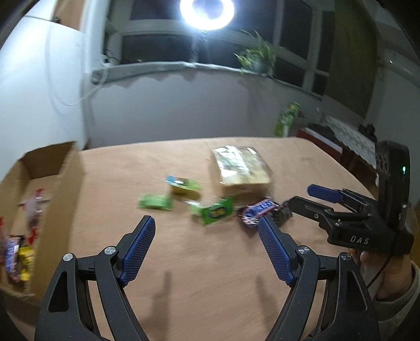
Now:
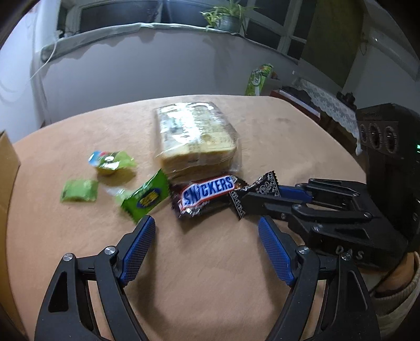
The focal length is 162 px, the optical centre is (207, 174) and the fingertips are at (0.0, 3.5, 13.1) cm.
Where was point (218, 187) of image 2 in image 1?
[265, 206]
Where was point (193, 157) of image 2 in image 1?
[243, 186]
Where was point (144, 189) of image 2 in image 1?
[215, 205]
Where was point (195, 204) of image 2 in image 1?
[254, 217]
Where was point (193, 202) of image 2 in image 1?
[252, 216]
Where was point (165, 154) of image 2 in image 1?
[225, 183]
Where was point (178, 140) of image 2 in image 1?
[233, 174]
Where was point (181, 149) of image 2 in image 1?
[236, 180]
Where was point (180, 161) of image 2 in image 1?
[235, 188]
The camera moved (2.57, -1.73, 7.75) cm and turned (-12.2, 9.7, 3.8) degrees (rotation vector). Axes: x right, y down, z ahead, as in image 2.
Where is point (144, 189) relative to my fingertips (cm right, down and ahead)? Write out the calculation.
In image 1: (215, 205)
Lens distortion: too large to triangulate
Depth by eye ≈ 12.2 cm
Right of the camera ≈ -5.0 cm
Down from the camera ≈ 1.2 cm
Offset = (right, down, depth) − fingertips = (-5.0, 1.2, 12.2) − (0.0, 3.5, 13.1) = (-5.0, -2.3, -0.9) cm
Between the fingers? no
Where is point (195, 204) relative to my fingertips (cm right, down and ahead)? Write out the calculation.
In image 1: (254, 217)
Lens distortion: too large to triangulate
Depth by eye ≈ 13.2 cm
Right of the camera = (x − centre x) × depth / focal length = (195 − 207) × 13.2 / 162 = -1.0 cm
Down from the camera = (y − centre y) × depth / focal length = (204 − 174) × 13.2 / 162 = 2.4 cm
Offset = (right, down, depth) − fingertips = (-1.0, 2.4, 13.2) − (0.0, 3.5, 13.1) = (-1.0, -1.1, 0.1) cm
Between the fingers? yes
